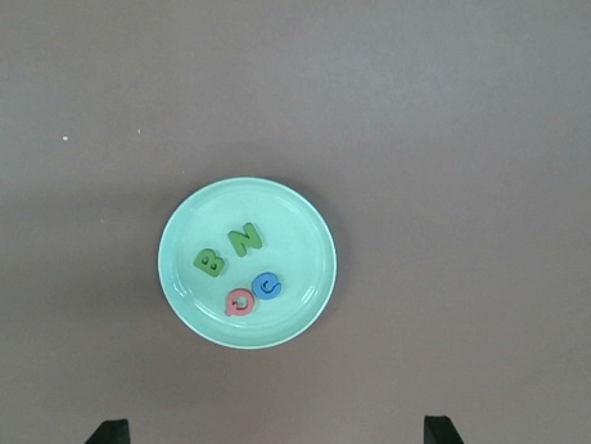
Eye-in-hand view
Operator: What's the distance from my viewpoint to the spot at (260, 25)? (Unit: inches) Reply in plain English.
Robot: About 21.0 inches from the camera.
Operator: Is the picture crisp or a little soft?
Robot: A little soft
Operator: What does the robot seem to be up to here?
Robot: It may be sorting or placing toy letters on a plate, though the gripper isn't holding anything in view.
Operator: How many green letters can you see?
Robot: There are two green letters.
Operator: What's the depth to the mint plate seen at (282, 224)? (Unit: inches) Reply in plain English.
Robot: Roughly 22.3 inches.
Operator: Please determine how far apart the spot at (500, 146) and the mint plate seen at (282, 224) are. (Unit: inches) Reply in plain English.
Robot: That's roughly 10.2 inches.
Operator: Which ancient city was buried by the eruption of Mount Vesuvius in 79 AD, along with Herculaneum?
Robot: Pompeii
